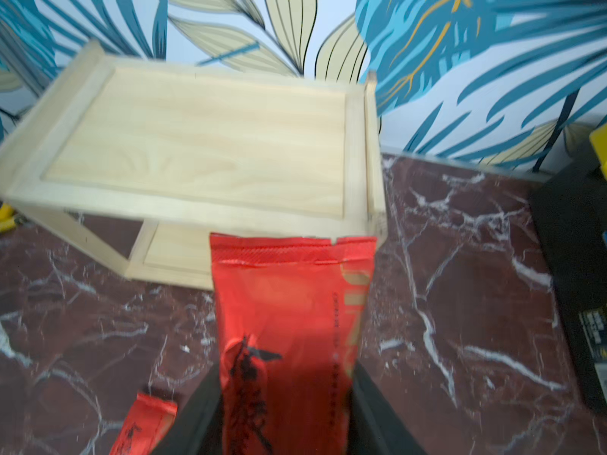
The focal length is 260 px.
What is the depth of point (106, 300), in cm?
37.8
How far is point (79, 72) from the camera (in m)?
0.261
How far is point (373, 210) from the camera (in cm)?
19.3
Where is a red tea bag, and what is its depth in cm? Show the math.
Pixel: (290, 285)
Endpoints: (219, 344), (357, 347)
Size in the image = √((357 − 219)² + (347 − 344)²) = 138 px
Physical size ≈ 4.2 cm
Distance from the camera = focal length × physical size / size in the image = 260 × 4.2 / 138 = 7.9 cm
